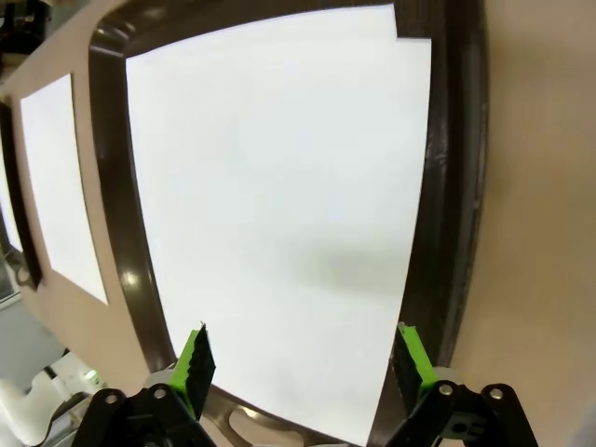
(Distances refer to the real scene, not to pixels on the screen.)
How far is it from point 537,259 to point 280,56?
0.562 ft

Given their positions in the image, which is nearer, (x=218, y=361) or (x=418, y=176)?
(x=418, y=176)

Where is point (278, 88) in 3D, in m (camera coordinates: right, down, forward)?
(-0.012, -0.080, 0.172)

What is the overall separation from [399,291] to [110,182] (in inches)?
9.69

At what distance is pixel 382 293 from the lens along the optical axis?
18.6cm

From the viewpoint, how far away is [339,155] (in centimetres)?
17.0

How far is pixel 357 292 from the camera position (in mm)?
194

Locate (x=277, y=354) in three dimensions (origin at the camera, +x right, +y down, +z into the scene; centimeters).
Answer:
(-1.8, 9.3, 25.0)

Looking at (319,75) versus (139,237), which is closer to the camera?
(319,75)

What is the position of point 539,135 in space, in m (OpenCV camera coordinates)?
(0.110, -0.045, 0.122)

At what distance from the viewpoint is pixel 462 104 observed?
0.425 feet

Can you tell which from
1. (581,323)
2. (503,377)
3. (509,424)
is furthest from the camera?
(503,377)

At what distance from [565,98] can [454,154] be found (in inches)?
2.54

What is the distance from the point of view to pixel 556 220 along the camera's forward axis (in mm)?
128

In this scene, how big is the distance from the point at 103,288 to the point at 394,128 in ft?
1.299

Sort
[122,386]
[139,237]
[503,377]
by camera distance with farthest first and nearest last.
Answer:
[122,386], [139,237], [503,377]

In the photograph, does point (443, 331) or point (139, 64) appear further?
point (139, 64)

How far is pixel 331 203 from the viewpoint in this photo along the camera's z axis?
0.182 meters

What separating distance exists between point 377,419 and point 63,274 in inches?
19.96

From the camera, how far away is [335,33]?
0.480ft

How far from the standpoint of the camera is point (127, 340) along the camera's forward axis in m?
0.401

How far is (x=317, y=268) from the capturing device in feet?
0.665

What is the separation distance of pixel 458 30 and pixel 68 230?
479 millimetres
